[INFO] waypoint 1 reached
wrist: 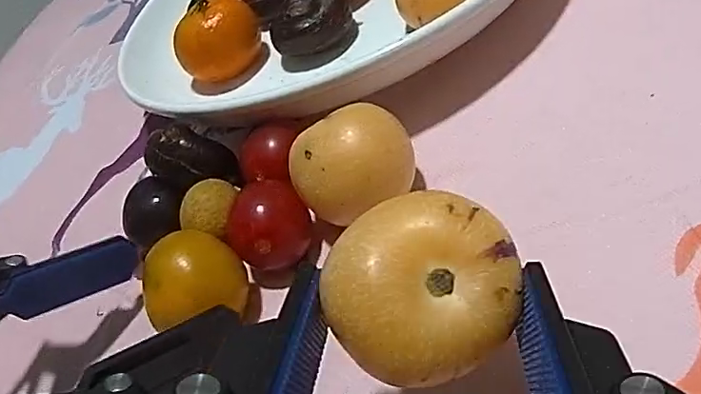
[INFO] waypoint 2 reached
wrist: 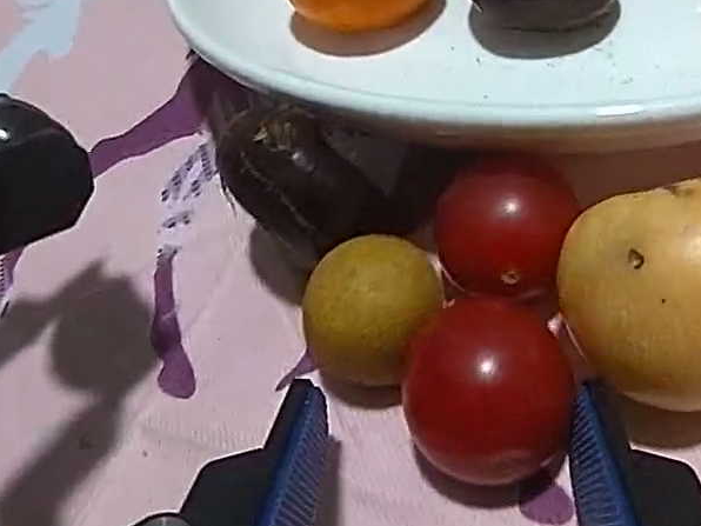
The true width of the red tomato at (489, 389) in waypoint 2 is 3 cm.
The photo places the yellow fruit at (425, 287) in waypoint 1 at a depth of 11 cm.
